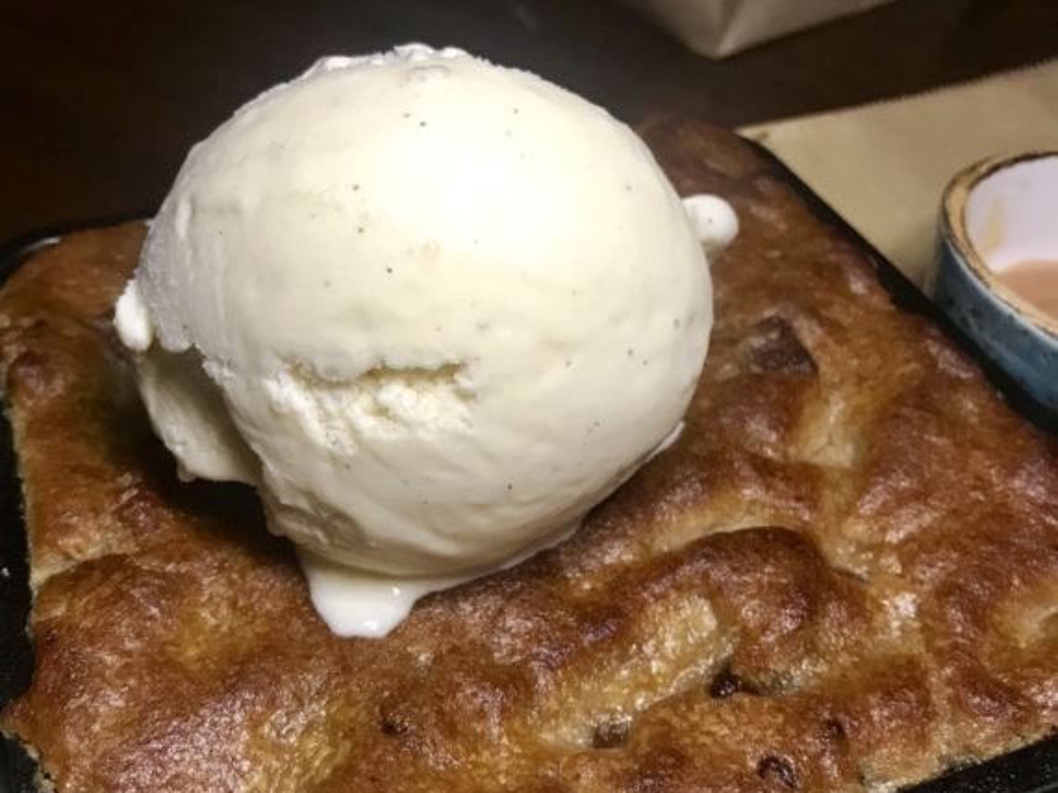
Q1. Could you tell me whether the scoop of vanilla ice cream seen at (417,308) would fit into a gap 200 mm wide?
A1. yes

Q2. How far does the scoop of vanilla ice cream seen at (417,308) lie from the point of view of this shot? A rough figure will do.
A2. 223 mm

